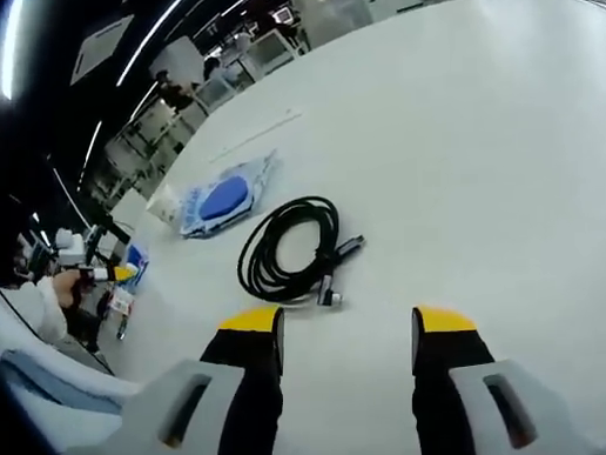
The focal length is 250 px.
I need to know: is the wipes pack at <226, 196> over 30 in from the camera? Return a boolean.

False

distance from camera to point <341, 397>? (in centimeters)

That's 14.2 cm.

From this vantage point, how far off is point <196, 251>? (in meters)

About 0.371 m.

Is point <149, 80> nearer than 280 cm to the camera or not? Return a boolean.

False

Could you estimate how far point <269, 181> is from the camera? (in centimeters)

Roughly 35.1 cm.

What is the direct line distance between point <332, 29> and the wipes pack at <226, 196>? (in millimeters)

It comes to 1456 mm.

